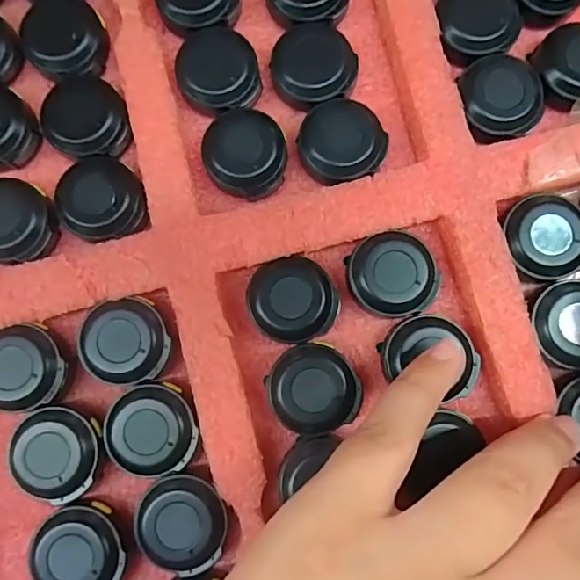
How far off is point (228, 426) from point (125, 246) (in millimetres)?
69

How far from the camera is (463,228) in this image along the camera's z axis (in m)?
0.172

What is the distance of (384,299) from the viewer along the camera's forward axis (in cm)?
17.0

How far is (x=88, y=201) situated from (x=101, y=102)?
37mm

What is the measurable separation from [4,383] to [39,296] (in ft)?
0.098

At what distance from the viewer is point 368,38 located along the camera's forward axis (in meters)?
0.192

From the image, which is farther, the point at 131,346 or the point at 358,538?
the point at 131,346

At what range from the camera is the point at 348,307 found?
181 millimetres

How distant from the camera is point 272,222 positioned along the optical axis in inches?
6.80

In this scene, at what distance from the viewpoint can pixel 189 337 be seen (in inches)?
6.61

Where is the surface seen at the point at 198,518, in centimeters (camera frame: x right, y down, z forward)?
(-2.9, 7.2, 16.1)

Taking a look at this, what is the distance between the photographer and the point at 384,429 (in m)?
0.132

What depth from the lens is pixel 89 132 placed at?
6.96 inches

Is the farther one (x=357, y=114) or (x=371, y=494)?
(x=357, y=114)

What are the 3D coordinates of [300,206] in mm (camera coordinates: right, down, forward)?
(3, -29, 173)

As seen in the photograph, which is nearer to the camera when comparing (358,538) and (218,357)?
(358,538)

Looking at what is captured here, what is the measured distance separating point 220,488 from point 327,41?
157mm

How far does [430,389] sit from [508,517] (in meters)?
0.036

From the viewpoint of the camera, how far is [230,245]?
0.562 feet

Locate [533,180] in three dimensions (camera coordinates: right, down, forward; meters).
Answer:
(0.084, -0.038, 0.175)

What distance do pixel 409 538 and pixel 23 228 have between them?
0.498 ft
